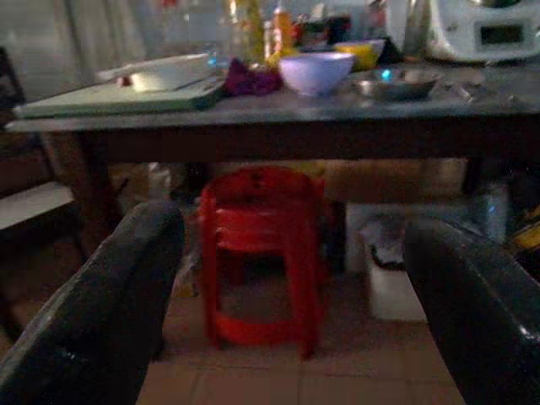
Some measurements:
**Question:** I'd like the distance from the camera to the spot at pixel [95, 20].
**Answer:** 106.1cm

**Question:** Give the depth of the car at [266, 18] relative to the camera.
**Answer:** No car in view, so I can't say.

